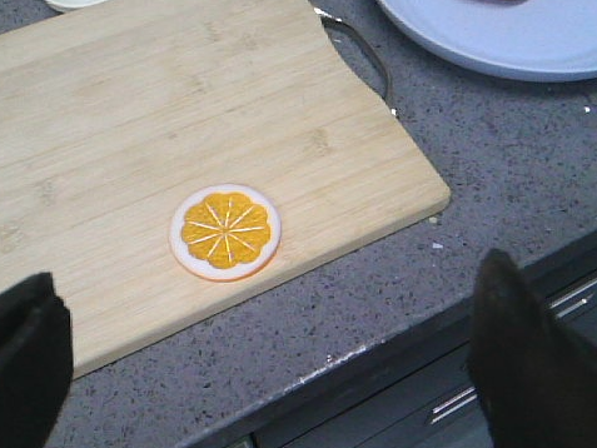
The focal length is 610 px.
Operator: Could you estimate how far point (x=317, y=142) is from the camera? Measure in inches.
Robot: 13.9
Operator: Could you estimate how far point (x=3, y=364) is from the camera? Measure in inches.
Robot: 3.2
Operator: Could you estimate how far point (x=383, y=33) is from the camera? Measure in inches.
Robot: 16.5
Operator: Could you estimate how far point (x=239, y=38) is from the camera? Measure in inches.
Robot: 15.6
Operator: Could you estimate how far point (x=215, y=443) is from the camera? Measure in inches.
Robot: 11.9
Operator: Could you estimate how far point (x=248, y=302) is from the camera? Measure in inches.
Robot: 12.6
